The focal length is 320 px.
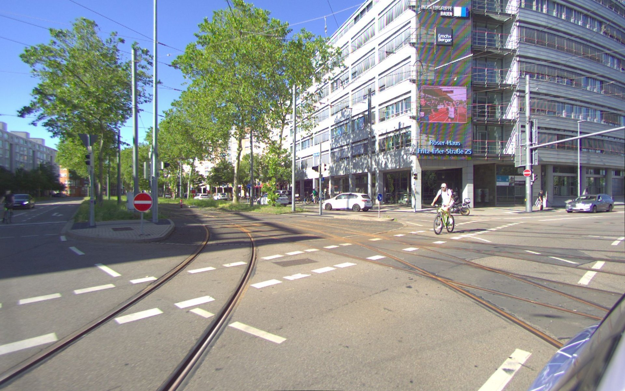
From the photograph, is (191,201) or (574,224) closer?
(574,224)

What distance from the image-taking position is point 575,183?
38940mm

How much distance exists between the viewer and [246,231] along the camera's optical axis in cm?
1239

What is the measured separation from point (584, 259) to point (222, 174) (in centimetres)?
6357

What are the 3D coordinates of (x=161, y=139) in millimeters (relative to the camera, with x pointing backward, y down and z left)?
(-55688, -8677, 25261)

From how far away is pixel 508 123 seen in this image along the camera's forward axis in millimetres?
31732

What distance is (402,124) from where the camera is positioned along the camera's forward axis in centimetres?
3214

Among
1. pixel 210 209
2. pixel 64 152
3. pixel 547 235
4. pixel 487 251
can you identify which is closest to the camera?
pixel 487 251

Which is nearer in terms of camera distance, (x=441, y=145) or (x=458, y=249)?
(x=458, y=249)

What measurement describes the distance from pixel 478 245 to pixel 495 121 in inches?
1090

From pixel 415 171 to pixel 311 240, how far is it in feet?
64.8

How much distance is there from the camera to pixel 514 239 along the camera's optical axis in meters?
10.2

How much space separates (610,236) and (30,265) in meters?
16.7

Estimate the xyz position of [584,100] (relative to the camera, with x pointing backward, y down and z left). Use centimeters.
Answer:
(-3416, -926, -2919)

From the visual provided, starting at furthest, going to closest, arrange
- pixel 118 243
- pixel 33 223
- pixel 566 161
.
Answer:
pixel 566 161, pixel 33 223, pixel 118 243

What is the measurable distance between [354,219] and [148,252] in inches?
447

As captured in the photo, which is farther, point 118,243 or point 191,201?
point 191,201

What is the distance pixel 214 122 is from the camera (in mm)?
33575

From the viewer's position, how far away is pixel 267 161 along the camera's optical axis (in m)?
26.9

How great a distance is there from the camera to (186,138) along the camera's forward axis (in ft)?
153

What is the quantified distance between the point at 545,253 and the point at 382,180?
28.1m

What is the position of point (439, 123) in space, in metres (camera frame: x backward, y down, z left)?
(-30.47, -6.15, -12.37)

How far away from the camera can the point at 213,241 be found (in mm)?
10105
